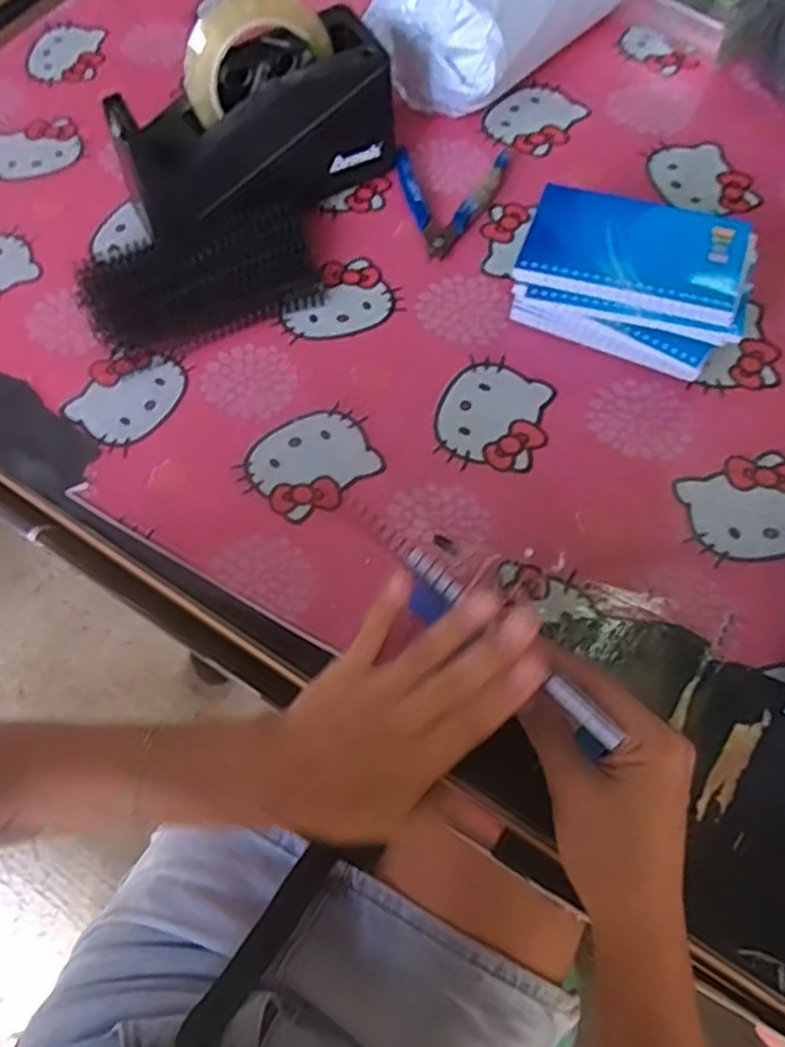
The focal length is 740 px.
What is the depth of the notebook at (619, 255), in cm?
46.3
